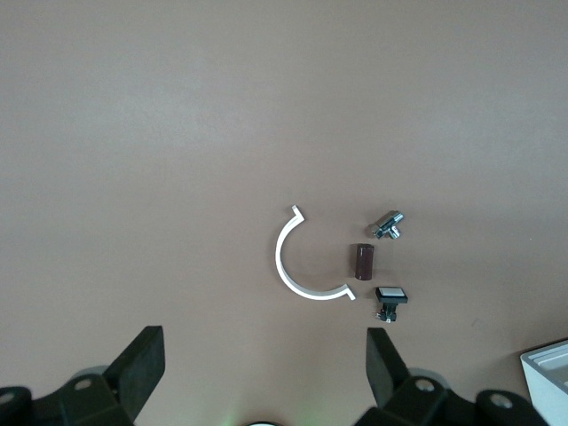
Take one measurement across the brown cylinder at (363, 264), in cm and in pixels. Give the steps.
Actual size: about 6.3 cm
Endpoints: (363, 280), (365, 244)
Apparent size = sqrt((365 - 363)^2 + (280 - 244)^2) = 36 px
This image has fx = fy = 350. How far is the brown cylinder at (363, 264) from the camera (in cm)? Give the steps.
Depth = focal length * actual size / apparent size = 350 * 6.3 / 36 = 61.2 cm
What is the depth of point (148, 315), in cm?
64.5
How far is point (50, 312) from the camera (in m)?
0.64
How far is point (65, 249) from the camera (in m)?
0.62
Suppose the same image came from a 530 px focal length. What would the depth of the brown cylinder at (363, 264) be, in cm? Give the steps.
Depth = focal length * actual size / apparent size = 530 * 6.3 / 36 = 92.8 cm
